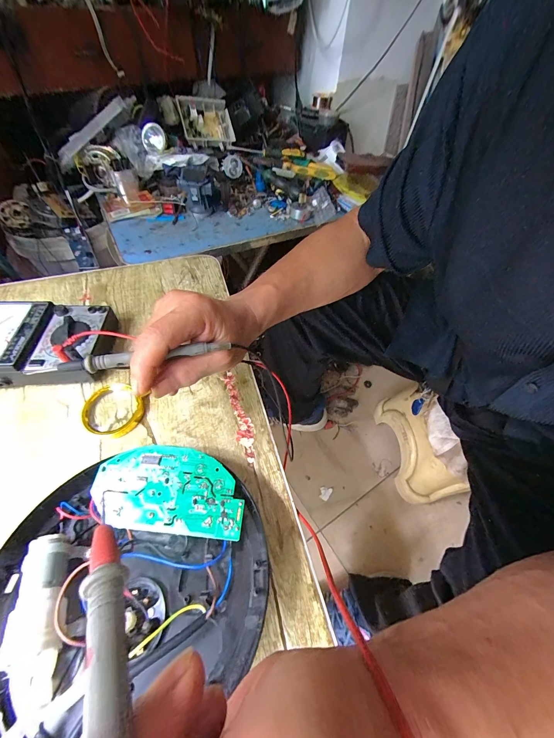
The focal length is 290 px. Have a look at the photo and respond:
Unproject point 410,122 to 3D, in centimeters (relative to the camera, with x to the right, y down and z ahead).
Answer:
(44.7, -83.1, 96.8)

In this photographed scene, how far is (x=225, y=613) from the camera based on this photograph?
23.3 centimetres

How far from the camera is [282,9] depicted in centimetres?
72.9

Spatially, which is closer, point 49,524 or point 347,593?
point 49,524

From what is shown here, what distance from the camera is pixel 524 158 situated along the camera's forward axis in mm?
208

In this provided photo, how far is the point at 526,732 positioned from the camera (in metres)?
0.105

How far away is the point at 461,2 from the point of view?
2.535 feet

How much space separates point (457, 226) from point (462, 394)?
0.275 metres

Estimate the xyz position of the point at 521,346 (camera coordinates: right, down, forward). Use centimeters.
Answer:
(22.8, -2.1, 26.8)

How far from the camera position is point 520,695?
0.379 feet

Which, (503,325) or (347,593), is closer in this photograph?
(503,325)

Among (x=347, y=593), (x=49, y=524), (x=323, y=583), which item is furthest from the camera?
(x=323, y=583)

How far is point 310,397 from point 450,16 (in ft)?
3.772

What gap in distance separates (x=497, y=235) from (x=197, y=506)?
353 millimetres

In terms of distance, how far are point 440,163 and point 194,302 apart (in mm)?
249

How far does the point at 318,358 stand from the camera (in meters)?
0.536

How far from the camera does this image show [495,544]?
0.335 m

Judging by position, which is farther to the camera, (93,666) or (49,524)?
(49,524)

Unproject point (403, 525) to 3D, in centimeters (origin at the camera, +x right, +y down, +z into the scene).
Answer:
(31.8, 39.6, 72.7)

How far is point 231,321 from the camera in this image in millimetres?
264

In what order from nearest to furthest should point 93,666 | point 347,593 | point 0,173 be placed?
point 93,666
point 347,593
point 0,173

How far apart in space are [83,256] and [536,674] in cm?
99.6

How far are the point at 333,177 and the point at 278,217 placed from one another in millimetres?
196
